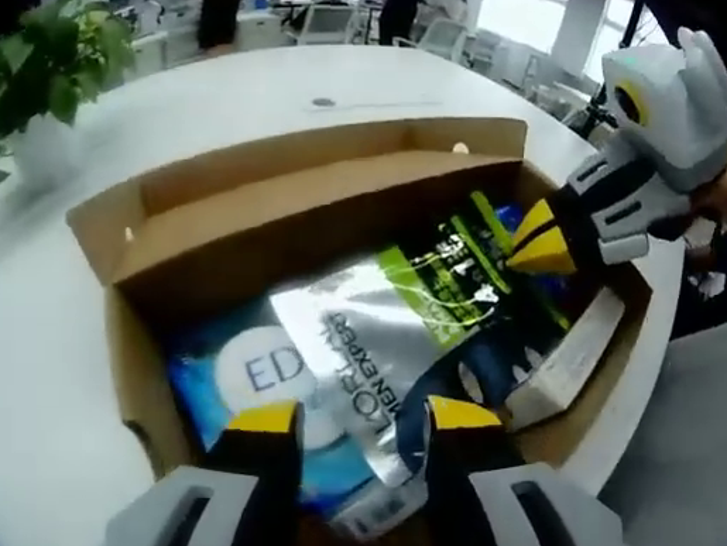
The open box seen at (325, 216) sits 14.5 cm from the camera.
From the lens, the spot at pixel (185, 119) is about 37.2 cm away.
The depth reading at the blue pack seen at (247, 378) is 13.6 cm.
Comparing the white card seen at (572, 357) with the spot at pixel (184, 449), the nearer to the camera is the spot at pixel (184, 449).
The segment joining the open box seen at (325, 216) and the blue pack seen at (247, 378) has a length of 9.1 cm.
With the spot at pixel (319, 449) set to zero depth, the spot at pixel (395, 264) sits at 4.9 cm.
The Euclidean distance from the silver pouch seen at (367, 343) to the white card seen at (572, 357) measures 11.6 cm.
